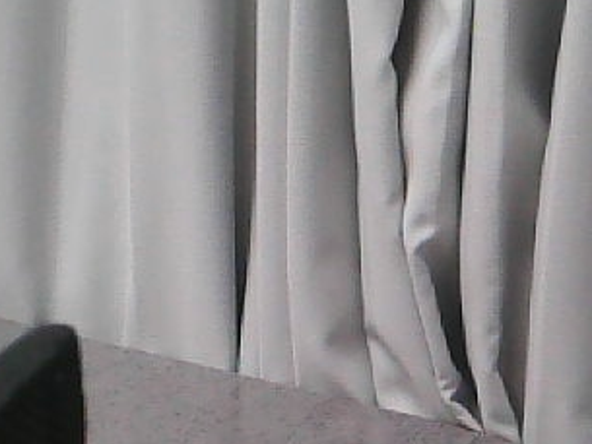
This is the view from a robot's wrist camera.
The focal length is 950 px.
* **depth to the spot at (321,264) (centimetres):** 69.4
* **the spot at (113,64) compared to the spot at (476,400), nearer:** spot at (476,400)
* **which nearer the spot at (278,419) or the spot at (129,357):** spot at (278,419)
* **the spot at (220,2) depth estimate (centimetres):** 71.9
